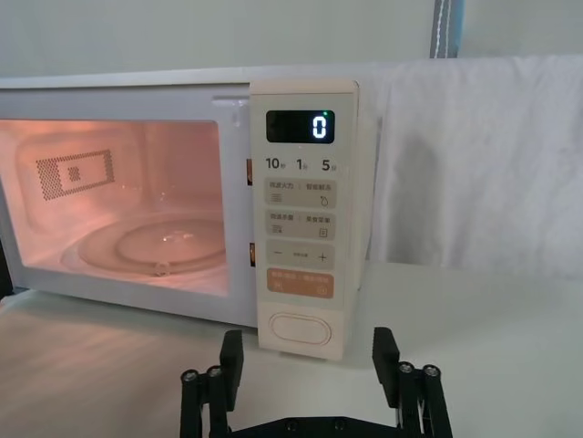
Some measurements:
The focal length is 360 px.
Taking depth into account, the keypad seen at (302, 214) and the spot at (422, 358) are 0.195 meters apart.
The spot at (80, 211) and the spot at (260, 321) sit about 0.374 meters from each other.
The spot at (29, 168) lies at a distance from the spot at (264, 47) of about 0.541 meters.
Of the spot at (582, 170) and the spot at (422, 358), the more distant from the viewpoint is the spot at (582, 170).
